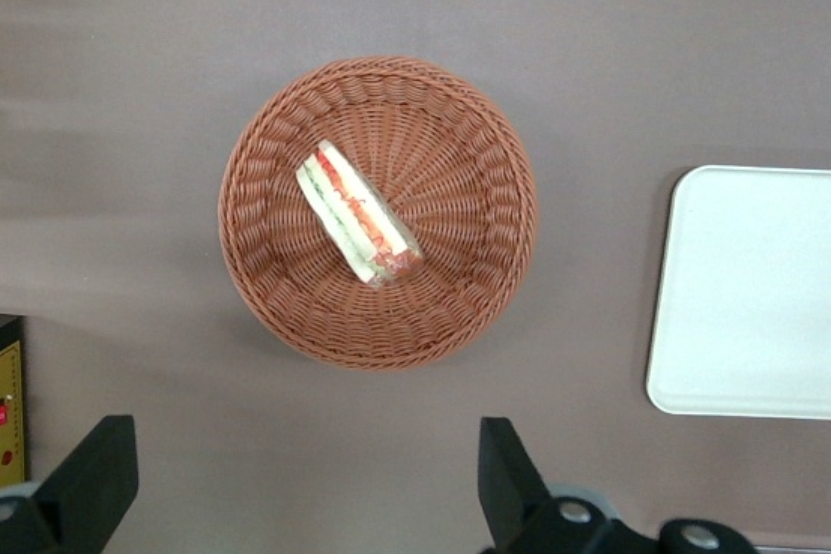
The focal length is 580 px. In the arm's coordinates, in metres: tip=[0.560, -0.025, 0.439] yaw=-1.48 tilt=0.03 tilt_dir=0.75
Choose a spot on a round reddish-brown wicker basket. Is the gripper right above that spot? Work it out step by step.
Round reddish-brown wicker basket: at (277, 277)
Spot straight below the gripper: (345, 245)
Gap right in the picture ≈ -0.071 m
Gap up in the picture ≈ -0.046 m
Picture right, in the arm's axes = (cos(yaw), sin(yaw)) = (cos(-1.48), sin(-1.48)) = (0.091, -0.996)
Picture up, in the arm's axes = (-sin(yaw), cos(yaw)) = (0.996, 0.091)
Move = gap right × picture right + gap up × picture up = -0.071 × (0.091, -0.996) + (-0.046) × (0.996, 0.091) = (-0.052, 0.067) m
Goal = tip + move = (0.560, -0.025) + (-0.052, 0.067) = (0.508, 0.042) m
Distance to move = √((-0.052)² + 0.067²) = 0.085 m
Lined up (within 0.02 m)? 0.085 ≥ 0.02, so no
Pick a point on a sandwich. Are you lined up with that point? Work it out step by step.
Sandwich: at (355, 216)
Spot straight below the gripper: (345, 245)
Gap right in the picture ≈ 0.009 m
Gap up in the picture ≈ 0.022 m
Picture right, in the arm's axes = (cos(yaw), sin(yaw)) = (cos(-1.48), sin(-1.48)) = (0.091, -0.996)
Picture up, in the arm's axes = (-sin(yaw), cos(yaw)) = (0.996, 0.091)
Move = gap right × picture right + gap up × picture up = 0.009 × (0.091, -0.996) + 0.022 × (0.996, 0.091) = (0.023, -0.007) m
Goal = tip + move = (0.560, -0.025) + (0.023, -0.007) = (0.583, -0.032) m
Distance to move = √(0.023² + (-0.007)²) = 0.024 m
Lined up (within 0.02 m)? 0.024 ≥ 0.02, so no
